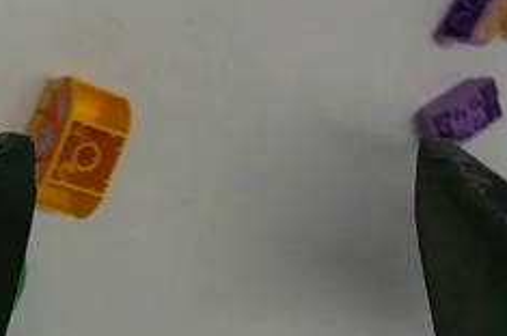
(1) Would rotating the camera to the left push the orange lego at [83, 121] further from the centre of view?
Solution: no
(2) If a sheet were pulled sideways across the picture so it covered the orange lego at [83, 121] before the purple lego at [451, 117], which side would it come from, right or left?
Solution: left
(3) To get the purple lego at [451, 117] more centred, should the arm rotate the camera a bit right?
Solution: yes
